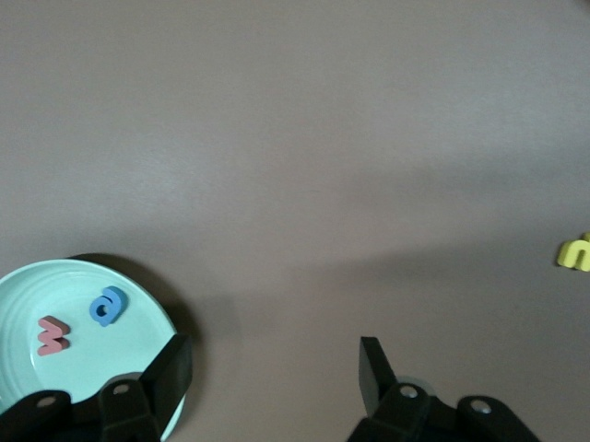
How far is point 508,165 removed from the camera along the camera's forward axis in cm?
29.6

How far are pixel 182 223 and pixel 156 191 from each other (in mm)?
37

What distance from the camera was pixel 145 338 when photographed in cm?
32.5

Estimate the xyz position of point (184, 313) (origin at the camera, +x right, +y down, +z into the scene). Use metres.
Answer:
(-0.103, 0.081, 0.325)

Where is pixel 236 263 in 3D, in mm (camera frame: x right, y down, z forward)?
(-54, 35, 317)

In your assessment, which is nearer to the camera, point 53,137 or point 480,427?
point 480,427

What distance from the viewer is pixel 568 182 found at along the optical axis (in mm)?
295

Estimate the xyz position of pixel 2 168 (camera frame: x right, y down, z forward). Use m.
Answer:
(-0.265, -0.050, 0.318)

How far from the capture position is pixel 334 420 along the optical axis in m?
0.330

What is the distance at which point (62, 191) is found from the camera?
31.8 centimetres

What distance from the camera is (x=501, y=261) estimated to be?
0.306 meters

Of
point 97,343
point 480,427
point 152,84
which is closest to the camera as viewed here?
point 480,427

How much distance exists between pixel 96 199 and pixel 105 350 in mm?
140

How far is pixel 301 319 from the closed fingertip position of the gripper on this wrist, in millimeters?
158

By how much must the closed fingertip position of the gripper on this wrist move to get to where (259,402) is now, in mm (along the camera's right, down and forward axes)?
(-26, 104, 168)

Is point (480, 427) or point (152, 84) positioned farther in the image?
point (152, 84)

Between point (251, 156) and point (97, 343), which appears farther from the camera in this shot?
point (97, 343)

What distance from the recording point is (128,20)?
11.70 inches

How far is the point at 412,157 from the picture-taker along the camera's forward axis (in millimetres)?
299

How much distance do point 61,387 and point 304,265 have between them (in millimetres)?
260

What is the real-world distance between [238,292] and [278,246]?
0.056 meters

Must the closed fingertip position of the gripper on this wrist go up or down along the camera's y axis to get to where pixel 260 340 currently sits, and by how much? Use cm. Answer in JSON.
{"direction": "down", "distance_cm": 4.3}

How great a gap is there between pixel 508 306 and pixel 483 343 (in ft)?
0.131

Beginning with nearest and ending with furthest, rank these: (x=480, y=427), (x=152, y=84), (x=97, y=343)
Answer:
(x=480, y=427)
(x=152, y=84)
(x=97, y=343)

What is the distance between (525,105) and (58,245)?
0.422 metres

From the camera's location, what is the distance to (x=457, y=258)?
30.7 centimetres

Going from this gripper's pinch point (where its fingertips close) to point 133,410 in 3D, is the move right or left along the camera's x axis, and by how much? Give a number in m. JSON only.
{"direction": "left", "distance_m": 0.035}
